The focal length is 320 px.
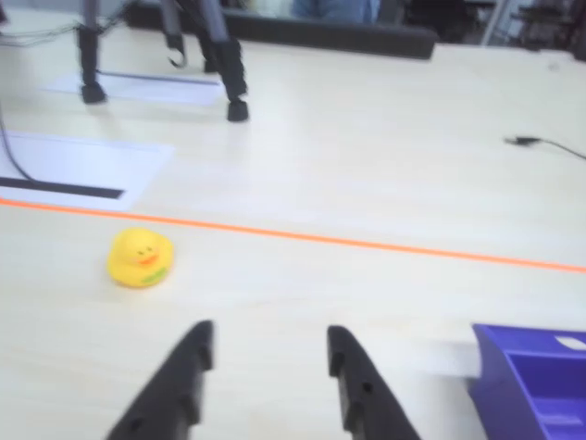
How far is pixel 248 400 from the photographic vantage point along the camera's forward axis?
7.79 inches

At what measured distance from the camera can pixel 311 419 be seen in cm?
19.3

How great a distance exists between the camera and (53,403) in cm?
18.5

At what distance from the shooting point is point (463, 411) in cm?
20.4

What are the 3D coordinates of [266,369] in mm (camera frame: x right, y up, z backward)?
(-19, -103, -216)

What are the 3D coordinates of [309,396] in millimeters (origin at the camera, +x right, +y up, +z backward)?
(11, -115, -204)

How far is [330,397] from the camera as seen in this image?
0.205 m

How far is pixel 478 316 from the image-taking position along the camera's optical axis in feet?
0.880

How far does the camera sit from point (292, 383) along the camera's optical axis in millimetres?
209

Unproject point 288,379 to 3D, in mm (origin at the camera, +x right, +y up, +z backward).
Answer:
(-3, -108, -212)

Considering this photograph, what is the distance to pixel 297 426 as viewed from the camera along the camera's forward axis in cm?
18.8

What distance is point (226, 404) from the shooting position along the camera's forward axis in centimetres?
19.5
